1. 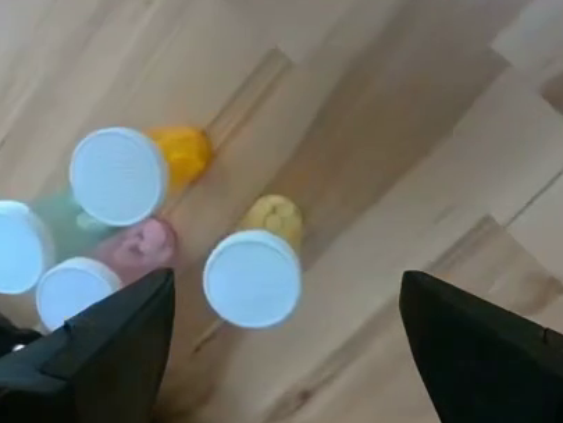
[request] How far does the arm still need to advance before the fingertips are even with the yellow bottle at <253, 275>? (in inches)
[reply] 0.6 in.
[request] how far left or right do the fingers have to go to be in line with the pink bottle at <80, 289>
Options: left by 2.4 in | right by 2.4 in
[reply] left by 2.4 in
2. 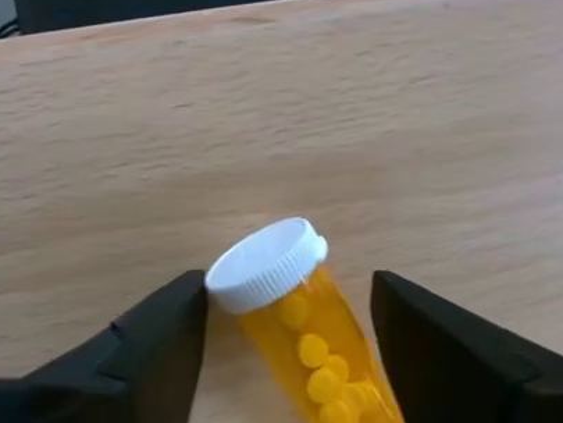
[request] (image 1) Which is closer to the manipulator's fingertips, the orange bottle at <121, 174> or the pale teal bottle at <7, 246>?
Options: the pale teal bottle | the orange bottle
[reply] the orange bottle
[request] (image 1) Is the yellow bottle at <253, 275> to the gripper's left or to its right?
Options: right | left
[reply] left
